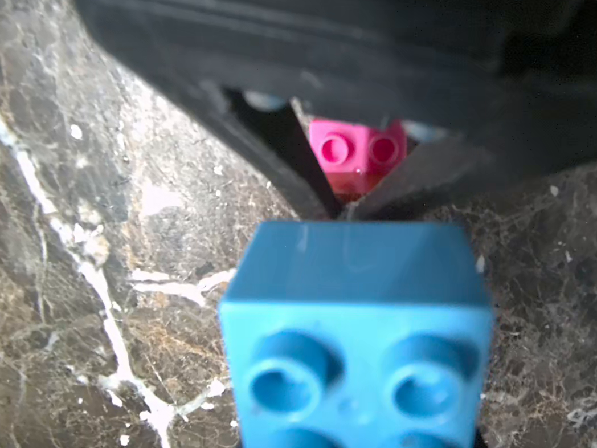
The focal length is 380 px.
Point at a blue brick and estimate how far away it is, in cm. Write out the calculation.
Location: (356, 315)
Edge pixels: (229, 365), (486, 367)
Size in the image = sqrt((486 - 229)**2 + (367 - 365)**2) = 257 px
Real size ~ 3.2 cm
Distance = focal length * real size / size in the image = 380 * 3.2 / 257 = 4.7 cm
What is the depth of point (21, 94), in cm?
13.9
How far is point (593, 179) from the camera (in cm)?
15.0
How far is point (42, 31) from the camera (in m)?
0.13
